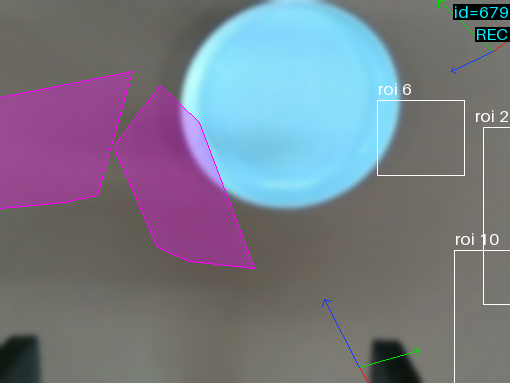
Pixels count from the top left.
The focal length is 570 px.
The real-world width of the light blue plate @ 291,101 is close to 18.6 centimetres.
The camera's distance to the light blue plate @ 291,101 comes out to 49.1 centimetres.
